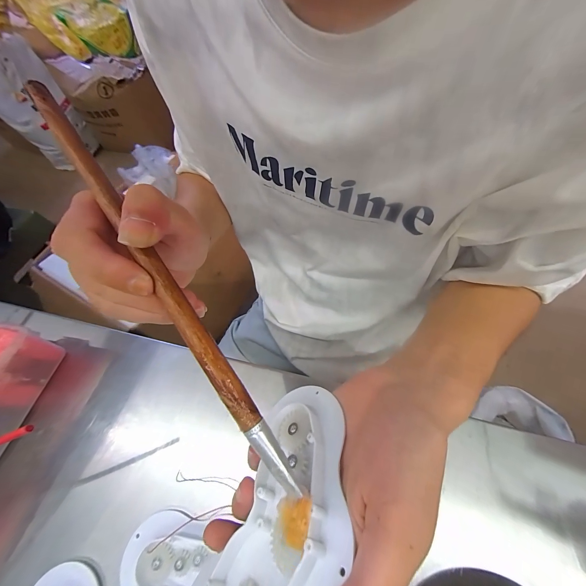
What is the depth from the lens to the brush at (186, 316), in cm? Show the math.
Opposite edges: (44, 86), (304, 538)
Real size parallel to the image plane ≈ 27.3 cm
Size in pixels = √((304 - 44)² + (538 - 86)²) = 521 px
Focal length ≈ 270 px
Distance = focal length × real size / size in pixels = 270 × 27.3 / 521 = 14.1 cm
